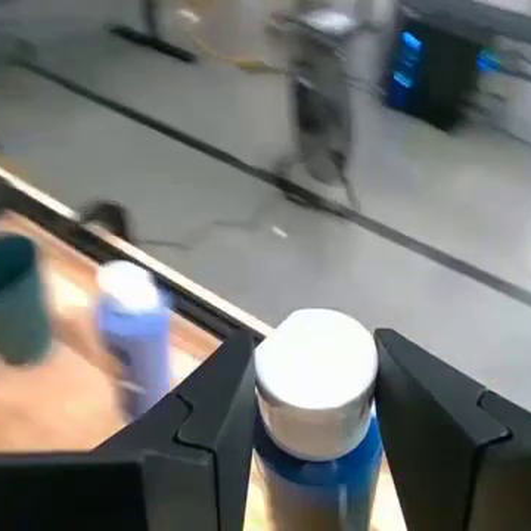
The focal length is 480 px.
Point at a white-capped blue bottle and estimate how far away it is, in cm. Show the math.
Pixel: (134, 311)
Edges: (106, 345), (168, 325)
Size in the image = √((168 - 106)² + (345 - 325)²) = 65 px
Physical size ≈ 4.3 cm
Depth = focal length × physical size / size in the image = 480 × 4.3 / 65 = 31.8 cm
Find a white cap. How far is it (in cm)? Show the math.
Pixel: (314, 359)
Edges: (316, 309), (316, 459)
Size in the image = 459 - 309 = 150 px
Physical size ≈ 3.2 cm
Depth = focal length × physical size / size in the image = 480 × 3.2 / 150 = 10.2 cm
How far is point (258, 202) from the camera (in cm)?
203.4
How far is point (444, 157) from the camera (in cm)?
242.1
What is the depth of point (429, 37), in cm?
241.9
